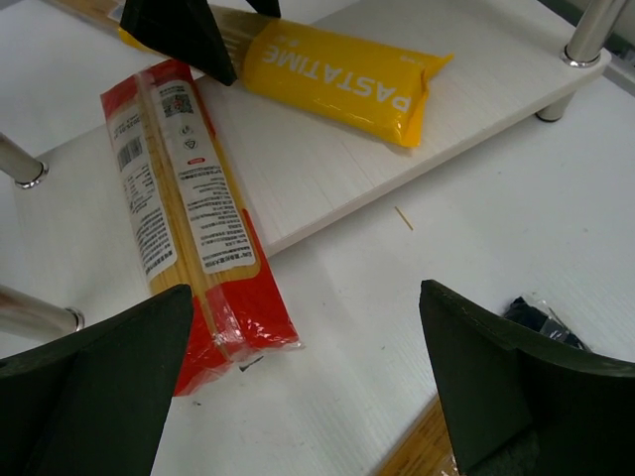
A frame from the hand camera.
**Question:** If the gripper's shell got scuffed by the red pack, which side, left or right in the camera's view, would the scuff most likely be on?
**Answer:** left

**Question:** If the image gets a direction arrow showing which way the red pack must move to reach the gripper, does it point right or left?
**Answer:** right

